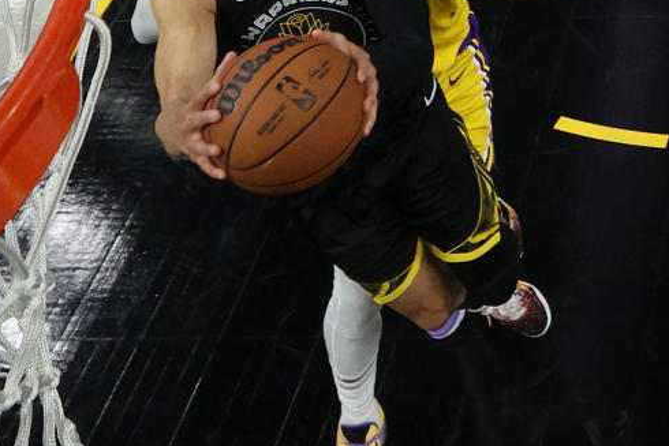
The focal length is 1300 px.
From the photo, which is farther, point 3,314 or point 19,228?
point 19,228

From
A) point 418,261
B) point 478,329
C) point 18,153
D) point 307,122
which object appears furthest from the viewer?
point 478,329

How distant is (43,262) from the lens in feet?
7.14

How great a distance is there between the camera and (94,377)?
3.49 metres

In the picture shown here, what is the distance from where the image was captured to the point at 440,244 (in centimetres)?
288

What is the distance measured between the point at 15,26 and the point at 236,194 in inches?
43.2

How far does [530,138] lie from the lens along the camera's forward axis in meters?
4.04

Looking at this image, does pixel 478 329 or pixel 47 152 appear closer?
pixel 47 152

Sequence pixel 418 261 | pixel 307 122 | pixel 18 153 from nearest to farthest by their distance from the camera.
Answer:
pixel 18 153 < pixel 307 122 < pixel 418 261

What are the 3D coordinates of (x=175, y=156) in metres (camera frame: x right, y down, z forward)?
(-0.32, -0.13, 2.61)

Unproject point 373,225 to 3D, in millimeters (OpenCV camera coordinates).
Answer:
(81, 5, 2733)

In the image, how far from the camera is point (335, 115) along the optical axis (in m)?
2.43

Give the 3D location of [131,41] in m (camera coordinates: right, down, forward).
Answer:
(-0.74, -0.66, 4.67)

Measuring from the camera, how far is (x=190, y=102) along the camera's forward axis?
244 centimetres

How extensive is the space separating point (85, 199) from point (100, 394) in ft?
2.67

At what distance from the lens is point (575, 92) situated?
165 inches

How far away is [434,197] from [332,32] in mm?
476

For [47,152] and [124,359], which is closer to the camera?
[47,152]

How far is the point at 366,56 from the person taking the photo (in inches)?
93.6

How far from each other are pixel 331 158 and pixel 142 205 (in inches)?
65.0

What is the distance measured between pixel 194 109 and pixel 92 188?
176 centimetres

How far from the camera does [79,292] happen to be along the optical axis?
12.2 ft

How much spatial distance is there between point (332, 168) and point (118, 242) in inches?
61.2
